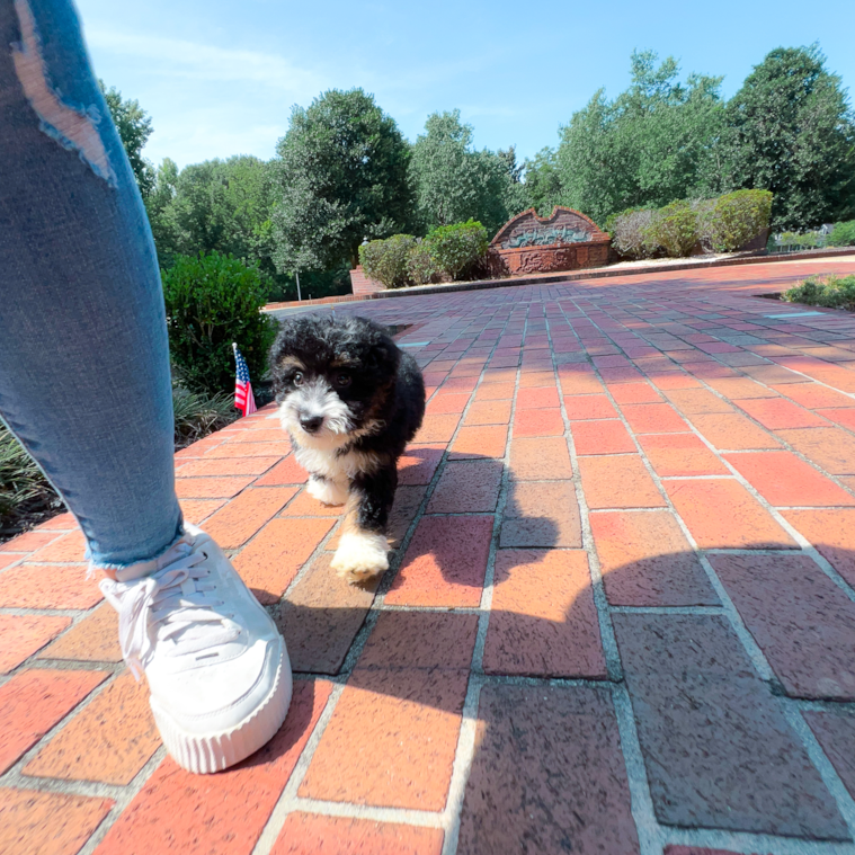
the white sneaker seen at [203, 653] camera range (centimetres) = 52.0
